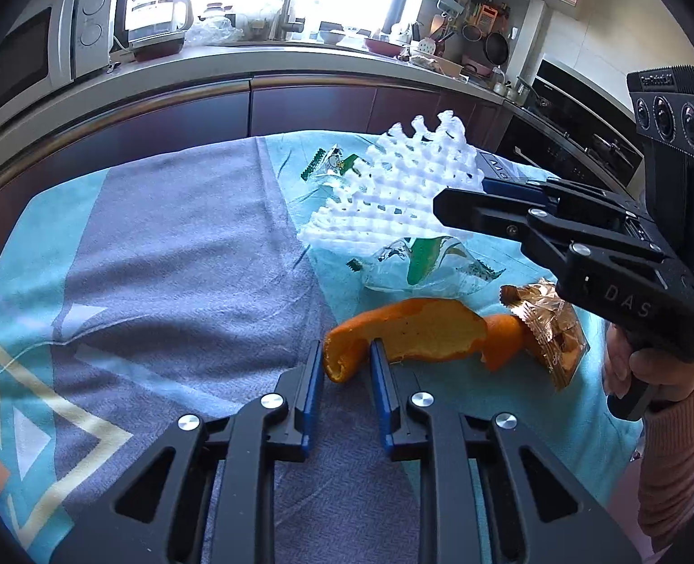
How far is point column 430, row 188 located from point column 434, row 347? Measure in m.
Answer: Somewhere around 0.08 m.
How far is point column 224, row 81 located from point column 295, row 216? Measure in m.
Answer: Somewhere around 0.36 m.
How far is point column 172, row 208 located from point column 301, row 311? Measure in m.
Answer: Somewhere around 0.13 m.
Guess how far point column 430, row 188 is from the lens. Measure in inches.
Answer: The depth is 5 in.
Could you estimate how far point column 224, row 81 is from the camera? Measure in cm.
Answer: Close to 34 cm.
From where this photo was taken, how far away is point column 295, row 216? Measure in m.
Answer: It's 0.19 m away.
